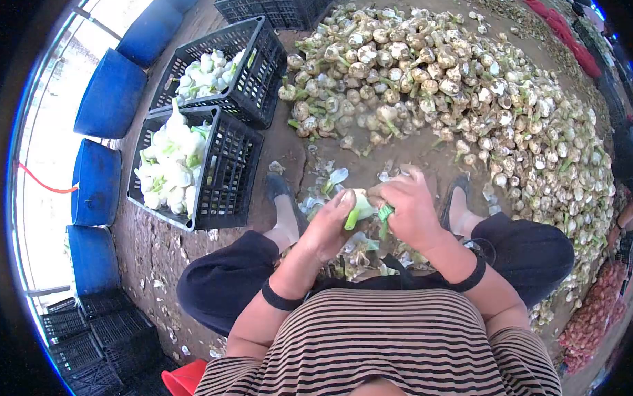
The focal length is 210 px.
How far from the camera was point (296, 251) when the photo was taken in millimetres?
298

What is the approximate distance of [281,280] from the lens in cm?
29.0

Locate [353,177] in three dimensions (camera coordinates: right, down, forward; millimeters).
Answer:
(124, -69, 701)

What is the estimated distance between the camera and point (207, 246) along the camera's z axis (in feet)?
2.224

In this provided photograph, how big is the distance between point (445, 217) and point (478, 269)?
0.376 m

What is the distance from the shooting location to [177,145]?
0.428m

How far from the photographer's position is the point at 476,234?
17.13 inches

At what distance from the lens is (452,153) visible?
61.9 centimetres

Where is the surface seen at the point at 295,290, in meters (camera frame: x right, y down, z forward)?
(-0.033, 0.135, 0.290)

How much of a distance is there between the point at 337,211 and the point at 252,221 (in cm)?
40.4

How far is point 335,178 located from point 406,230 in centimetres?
44.0

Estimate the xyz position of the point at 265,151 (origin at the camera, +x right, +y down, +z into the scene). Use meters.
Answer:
(-0.157, -0.143, 0.632)

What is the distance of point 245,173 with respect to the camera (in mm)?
604

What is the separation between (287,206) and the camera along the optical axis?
62.4 cm

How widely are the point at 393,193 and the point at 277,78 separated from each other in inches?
22.23

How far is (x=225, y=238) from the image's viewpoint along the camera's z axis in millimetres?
647
